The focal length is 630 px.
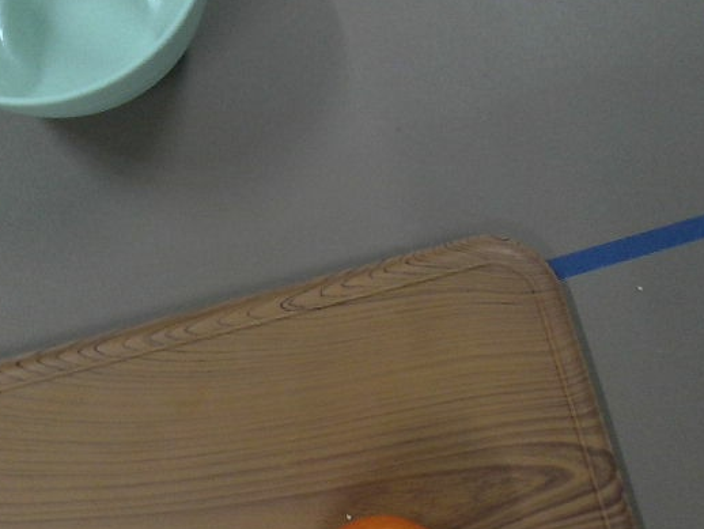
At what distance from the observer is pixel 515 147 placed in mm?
291

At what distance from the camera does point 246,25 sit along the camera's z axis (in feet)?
0.997

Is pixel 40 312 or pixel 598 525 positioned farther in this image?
pixel 40 312

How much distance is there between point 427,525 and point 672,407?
0.380 ft

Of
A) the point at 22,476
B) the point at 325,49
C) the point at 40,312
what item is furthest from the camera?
the point at 325,49

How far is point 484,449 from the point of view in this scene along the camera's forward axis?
0.860 ft

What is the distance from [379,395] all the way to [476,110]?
136mm

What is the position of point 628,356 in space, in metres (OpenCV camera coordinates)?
(0.119, 0.040, 0.275)

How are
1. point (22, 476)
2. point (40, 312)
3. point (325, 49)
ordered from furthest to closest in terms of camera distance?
point (325, 49) > point (40, 312) > point (22, 476)

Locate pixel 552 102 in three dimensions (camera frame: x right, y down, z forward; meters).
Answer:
(0.091, -0.074, 0.295)

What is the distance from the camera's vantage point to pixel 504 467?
0.261 meters

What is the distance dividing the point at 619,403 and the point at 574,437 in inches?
1.02

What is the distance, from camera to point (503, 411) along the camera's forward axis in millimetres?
265

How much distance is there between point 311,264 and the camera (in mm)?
284

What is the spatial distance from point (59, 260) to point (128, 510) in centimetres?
11.5

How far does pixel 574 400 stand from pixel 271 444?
0.128 meters

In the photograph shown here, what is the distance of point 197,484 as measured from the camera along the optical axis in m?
0.257

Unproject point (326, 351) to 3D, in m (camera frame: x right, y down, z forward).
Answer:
(-0.011, 0.037, 0.268)

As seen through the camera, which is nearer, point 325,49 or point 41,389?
point 41,389

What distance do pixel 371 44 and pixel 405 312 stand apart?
0.421 ft

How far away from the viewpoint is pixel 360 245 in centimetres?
28.5

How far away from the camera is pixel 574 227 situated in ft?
0.935

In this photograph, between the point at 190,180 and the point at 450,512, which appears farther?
the point at 190,180
